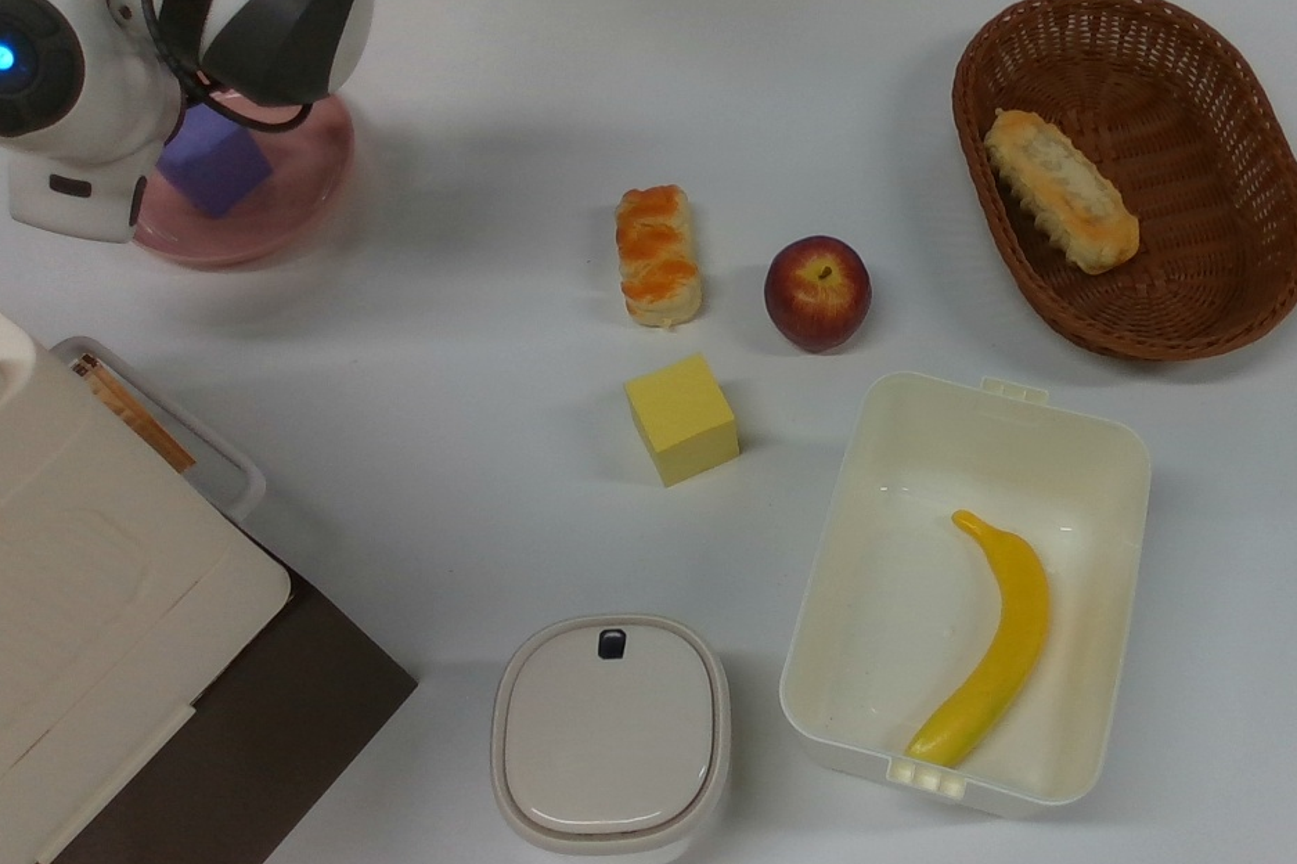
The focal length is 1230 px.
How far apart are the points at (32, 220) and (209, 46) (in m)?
0.18
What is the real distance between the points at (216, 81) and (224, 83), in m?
0.006
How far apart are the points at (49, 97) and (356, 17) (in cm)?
15.2
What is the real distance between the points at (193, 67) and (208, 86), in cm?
4.1
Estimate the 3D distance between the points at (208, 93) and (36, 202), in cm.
17.2
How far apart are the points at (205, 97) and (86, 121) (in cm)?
26.4
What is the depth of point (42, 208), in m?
0.72
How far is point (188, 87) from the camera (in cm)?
81.5
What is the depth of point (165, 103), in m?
0.71
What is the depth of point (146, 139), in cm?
71.0
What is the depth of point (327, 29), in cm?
64.5
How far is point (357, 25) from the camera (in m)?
0.66
